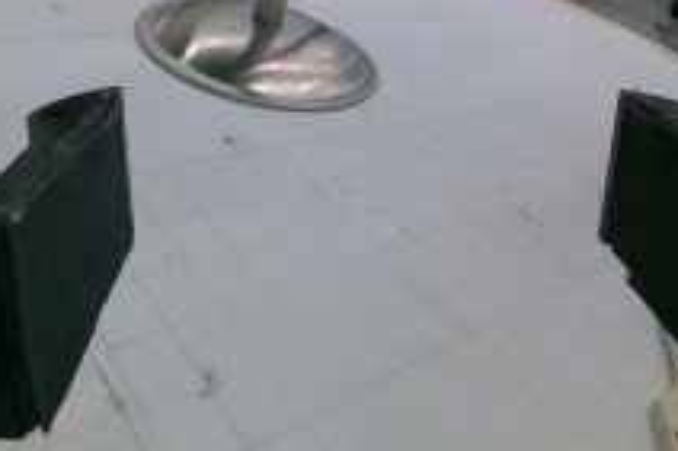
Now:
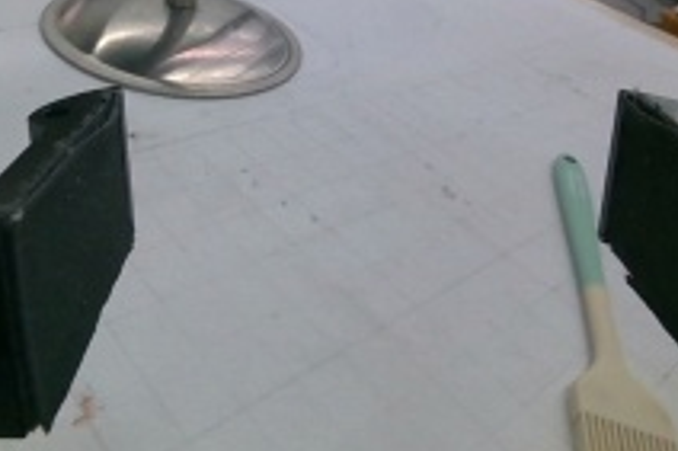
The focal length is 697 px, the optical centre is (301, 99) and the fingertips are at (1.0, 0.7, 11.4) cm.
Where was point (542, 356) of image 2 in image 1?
[625, 373]
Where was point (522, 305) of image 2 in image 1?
[603, 324]
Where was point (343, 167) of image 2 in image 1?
[425, 183]
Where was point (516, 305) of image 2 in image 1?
[598, 323]
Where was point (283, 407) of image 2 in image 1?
[387, 399]
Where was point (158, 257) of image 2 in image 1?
[261, 253]
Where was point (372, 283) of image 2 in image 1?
[460, 291]
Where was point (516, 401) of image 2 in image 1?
[603, 412]
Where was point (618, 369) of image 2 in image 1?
out of view
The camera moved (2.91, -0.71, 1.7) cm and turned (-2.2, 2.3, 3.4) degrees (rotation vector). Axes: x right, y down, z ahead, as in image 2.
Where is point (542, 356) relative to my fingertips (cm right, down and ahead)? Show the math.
Same point in image 1: (625, 373)
Lens distortion: small
With the camera's turn undone = (625, 373) rotated by (2.2, -2.3, -3.4) degrees = (602, 320)
Parallax in x = 602 - 542 = 60 px
Pixels from centre = 602 - 301 = 301 px
Depth = (focal length * move right - pixels from centre * move ahead) / parallax = (697 * 2.91 - 301 * 1.7) / 60 = (2028.27 - 511.7) / 60 = 1516.57 / 60 = 25.3 cm
Right of the camera = (x - centre x) * depth / focal length = (542 - 301) * 25.3 / 697 = 8.7 cm
Down from the camera = (y - centre y) * depth / focal length = (356 - 99) * 25.3 / 697 = 9.3 cm
From the fingertips = (right, down, depth) - fingertips = (8.7, 9.3, 25.3) - (1.0, 0.7, 11.4) = (7.7, 8.6, 13.9) cm
Between the fingers? no
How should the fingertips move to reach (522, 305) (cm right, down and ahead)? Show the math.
Same point in image 1: (603, 324)
Lens distortion: small
With the camera's turn undone = (603, 324) rotated by (2.2, -2.3, -3.4) degrees = (579, 274)
Parallax in x = 579 - 522 = 57 px
Pixels from centre = 579 - 301 = 278 px
Depth = (focal length * move right - pixels from centre * move ahead) / parallax = (697 * 2.91 - 278 * 1.7) / 57 = (2028.27 - 472.6) / 57 = 1555.67 / 57 = 27.3 cm
Right of the camera: about 8.8 cm
Down from the camera: about 8.2 cm
From the fingertips = (right, down, depth) - fingertips = (8.8, 8.2, 27.3) - (1.0, 0.7, 11.4) = (7.8, 7.5, 15.9) cm
Between the fingers? no
